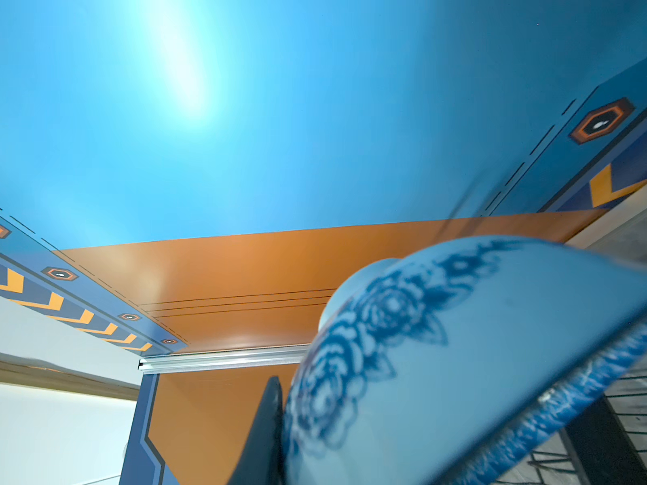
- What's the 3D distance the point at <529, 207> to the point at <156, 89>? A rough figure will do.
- roughly 45 cm
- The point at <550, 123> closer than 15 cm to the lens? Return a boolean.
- False
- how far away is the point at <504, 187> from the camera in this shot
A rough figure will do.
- 35 cm.
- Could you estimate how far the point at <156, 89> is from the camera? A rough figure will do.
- Maybe 20 cm.
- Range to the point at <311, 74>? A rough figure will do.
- The point at <311, 74> sits about 21 cm away.
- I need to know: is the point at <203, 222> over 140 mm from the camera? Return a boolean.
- True
